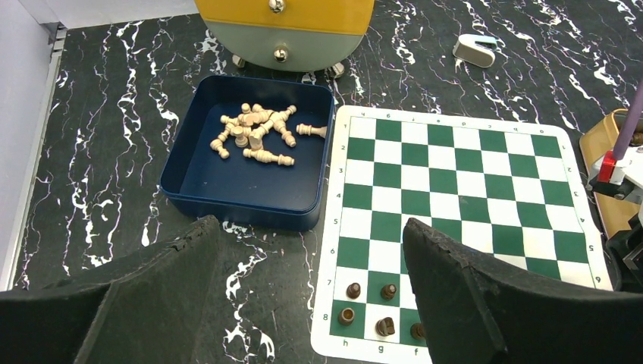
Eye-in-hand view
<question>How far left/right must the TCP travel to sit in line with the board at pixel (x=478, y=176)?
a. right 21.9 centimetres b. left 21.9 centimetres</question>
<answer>a</answer>
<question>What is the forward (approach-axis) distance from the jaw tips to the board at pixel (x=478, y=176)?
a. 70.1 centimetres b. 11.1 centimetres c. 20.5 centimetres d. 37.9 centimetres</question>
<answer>c</answer>
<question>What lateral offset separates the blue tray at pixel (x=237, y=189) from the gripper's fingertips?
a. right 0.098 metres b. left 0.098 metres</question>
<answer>b</answer>
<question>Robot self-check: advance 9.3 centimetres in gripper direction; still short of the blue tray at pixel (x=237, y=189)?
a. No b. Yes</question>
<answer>b</answer>
